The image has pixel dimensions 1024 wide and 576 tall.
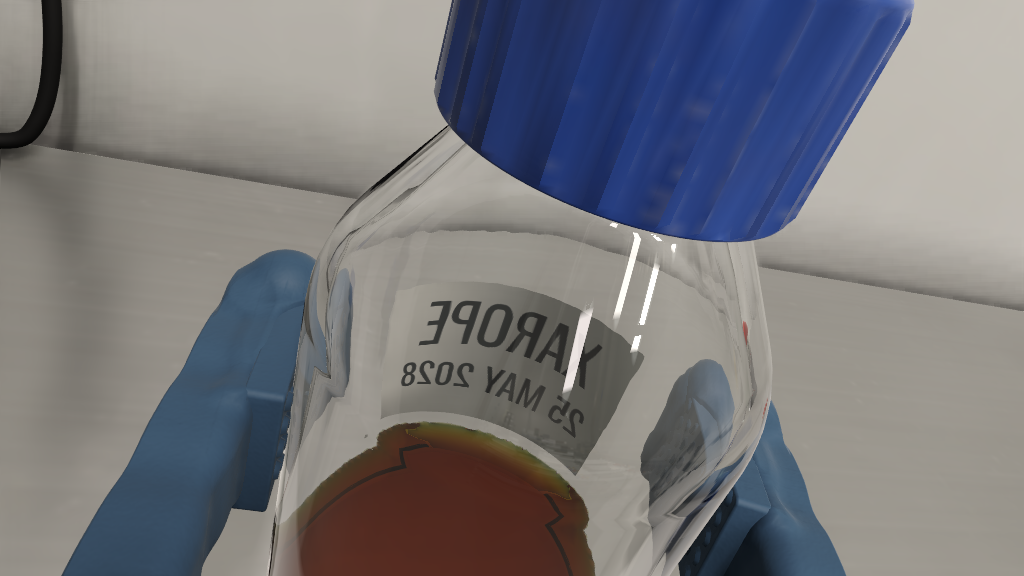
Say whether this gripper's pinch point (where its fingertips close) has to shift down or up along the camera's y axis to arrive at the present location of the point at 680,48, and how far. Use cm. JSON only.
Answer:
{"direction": "up", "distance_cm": 3.8}

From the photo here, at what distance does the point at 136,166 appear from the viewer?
0.930 ft

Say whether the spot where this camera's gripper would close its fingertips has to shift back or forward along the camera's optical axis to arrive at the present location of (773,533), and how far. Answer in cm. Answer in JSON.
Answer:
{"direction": "back", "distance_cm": 3.5}

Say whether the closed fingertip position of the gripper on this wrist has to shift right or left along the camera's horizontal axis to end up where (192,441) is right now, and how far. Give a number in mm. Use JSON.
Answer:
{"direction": "left", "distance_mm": 37}

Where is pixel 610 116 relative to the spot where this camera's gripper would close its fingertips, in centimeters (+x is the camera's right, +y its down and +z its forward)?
(1.1, -3.3, -7.2)

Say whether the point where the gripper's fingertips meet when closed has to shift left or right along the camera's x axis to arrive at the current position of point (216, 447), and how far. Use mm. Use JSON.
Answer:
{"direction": "left", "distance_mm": 34}

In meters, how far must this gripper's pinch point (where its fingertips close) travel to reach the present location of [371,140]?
0.20

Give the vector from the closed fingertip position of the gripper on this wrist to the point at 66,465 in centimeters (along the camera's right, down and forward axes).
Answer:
(-10.7, 2.6, 3.3)

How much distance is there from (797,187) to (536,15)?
33 millimetres

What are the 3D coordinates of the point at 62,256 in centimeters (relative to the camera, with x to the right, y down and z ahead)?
(-14.9, -1.0, 22.8)

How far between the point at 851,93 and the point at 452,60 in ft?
0.13

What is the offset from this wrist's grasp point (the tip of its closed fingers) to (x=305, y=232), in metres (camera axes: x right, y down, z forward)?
(-0.082, -0.040, 0.144)

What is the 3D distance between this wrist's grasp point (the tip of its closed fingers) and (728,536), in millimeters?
51

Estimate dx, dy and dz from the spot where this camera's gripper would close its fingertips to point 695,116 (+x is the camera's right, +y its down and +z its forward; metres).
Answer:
(0.018, -0.032, -0.073)

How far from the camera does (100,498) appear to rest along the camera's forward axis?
0.537ft

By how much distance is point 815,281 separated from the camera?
1.235ft

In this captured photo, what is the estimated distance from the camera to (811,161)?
0.07m

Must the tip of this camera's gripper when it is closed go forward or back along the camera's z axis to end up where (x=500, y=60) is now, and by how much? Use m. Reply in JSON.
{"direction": "back", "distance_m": 0.068}

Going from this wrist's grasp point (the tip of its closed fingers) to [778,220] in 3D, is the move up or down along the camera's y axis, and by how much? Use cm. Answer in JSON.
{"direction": "up", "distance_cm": 2.4}

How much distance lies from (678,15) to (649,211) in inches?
0.71
